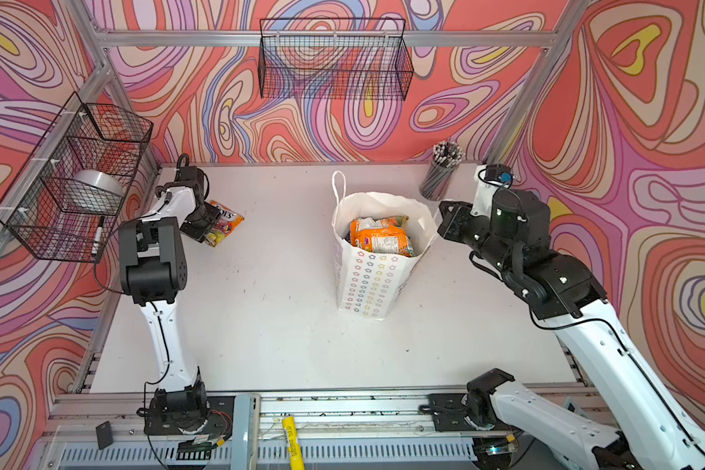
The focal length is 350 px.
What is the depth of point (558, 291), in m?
0.440
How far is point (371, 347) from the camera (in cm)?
85.1
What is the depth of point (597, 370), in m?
0.422
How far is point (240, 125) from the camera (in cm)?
116.1
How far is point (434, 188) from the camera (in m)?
1.108
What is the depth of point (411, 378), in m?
0.826
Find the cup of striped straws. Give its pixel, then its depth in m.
(448, 155), 1.016 m
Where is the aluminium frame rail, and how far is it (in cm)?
(273, 38), 90.2 cm
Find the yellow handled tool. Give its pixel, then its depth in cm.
(288, 422), 71.5 cm
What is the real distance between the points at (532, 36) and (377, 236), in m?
0.683
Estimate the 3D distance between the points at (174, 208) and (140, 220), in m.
0.073
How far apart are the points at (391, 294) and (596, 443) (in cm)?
39.4
